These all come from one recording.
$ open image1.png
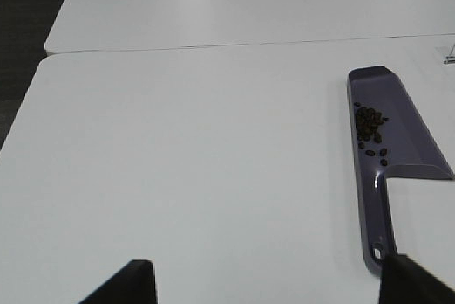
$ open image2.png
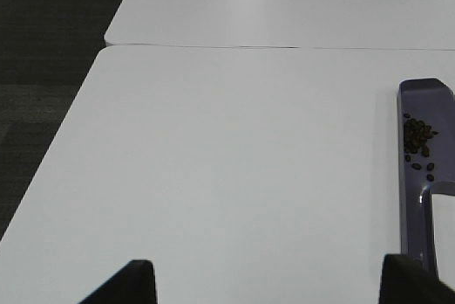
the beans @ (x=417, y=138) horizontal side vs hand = Right.
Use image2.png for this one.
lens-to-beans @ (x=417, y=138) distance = 52.1 centimeters.
